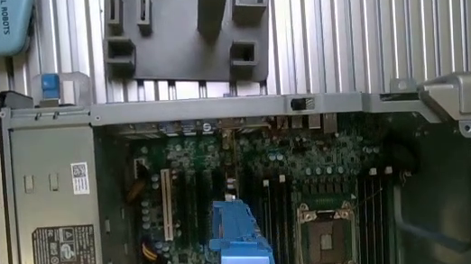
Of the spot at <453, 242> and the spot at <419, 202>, the spot at <453, 242> is higher.
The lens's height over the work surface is 462 mm.
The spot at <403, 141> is 49 mm above the work surface.
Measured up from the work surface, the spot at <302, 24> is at 0 mm.
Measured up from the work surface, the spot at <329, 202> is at 24 mm.
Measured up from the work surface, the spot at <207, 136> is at 18 mm.
